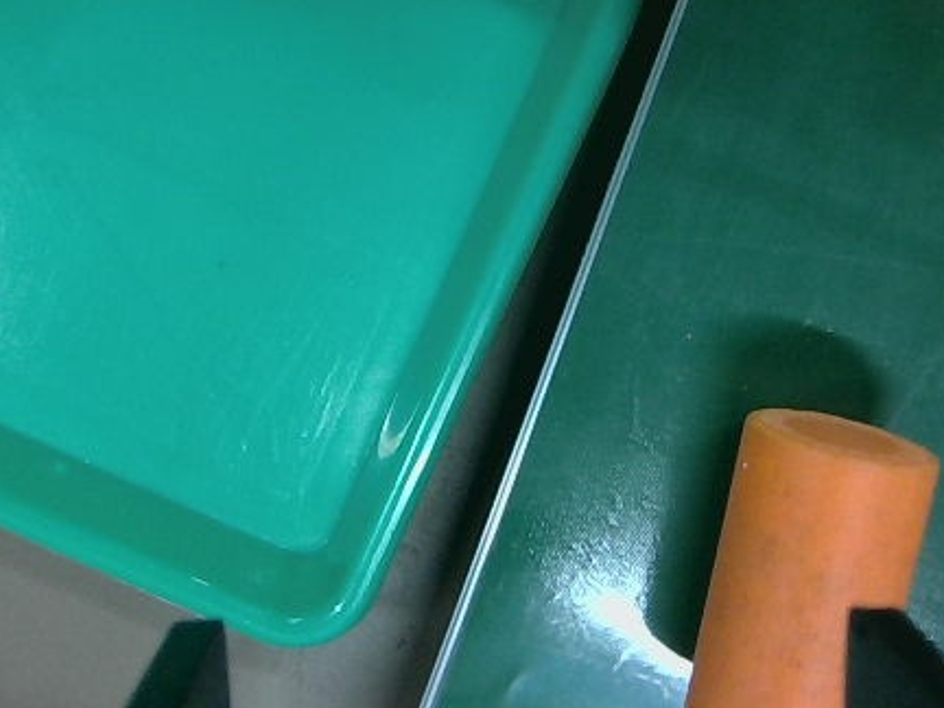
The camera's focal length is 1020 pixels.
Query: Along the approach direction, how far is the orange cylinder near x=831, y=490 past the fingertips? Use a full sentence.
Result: Depth-wise, along the approach, the orange cylinder near x=831, y=490 lies in front of the fingers by 7.8 cm.
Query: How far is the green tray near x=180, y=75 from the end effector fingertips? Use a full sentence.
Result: From the fingertips, the distance to the green tray near x=180, y=75 comes to 22.8 cm.
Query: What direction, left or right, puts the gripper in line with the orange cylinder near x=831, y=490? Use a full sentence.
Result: From the hand's current position, the orange cylinder near x=831, y=490 is to the right.
